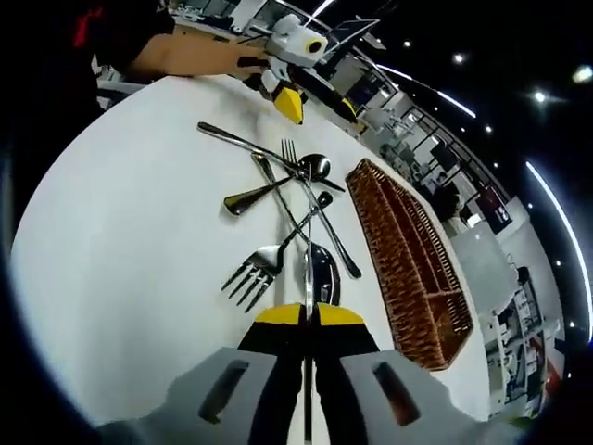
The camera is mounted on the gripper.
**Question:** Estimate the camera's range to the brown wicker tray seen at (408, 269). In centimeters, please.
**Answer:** 20 centimeters.

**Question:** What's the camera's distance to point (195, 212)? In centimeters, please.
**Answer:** 14 centimeters.

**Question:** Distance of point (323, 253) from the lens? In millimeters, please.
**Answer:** 180 millimeters.

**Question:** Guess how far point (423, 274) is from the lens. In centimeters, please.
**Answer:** 25 centimeters.

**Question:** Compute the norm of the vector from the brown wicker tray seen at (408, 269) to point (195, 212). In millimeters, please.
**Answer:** 227 millimeters.

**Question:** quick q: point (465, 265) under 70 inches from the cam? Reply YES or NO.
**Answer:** YES.

